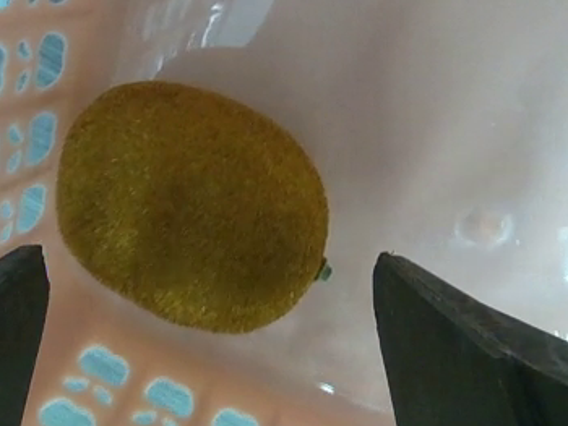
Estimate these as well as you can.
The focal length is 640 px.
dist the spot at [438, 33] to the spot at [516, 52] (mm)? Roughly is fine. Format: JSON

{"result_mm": 19}

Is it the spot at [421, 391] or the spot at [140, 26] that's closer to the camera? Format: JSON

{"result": "spot at [421, 391]"}

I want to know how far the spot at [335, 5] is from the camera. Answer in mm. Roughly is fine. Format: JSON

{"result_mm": 164}

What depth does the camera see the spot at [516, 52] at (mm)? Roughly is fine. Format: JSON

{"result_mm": 160}

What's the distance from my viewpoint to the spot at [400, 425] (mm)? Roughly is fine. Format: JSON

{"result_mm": 133}

